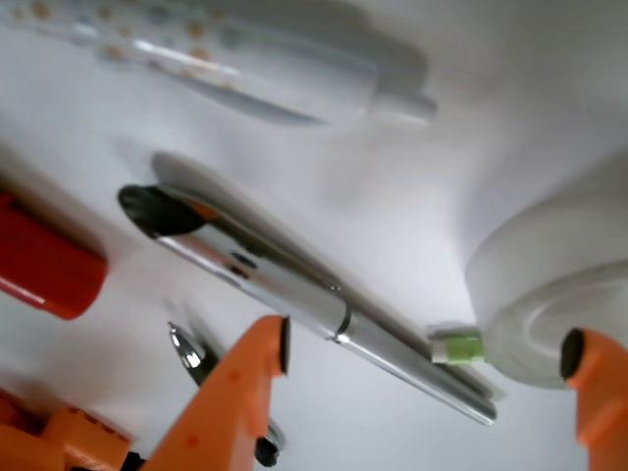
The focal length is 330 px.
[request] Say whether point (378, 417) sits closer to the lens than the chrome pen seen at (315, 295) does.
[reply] no
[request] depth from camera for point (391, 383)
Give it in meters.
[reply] ~0.13 meters
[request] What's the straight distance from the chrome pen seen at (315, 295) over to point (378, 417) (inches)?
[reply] ~4 inches
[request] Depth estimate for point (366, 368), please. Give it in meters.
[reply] ~0.12 meters
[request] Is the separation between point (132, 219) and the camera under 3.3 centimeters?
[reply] no
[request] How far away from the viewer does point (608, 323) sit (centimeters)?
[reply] ~9 centimeters
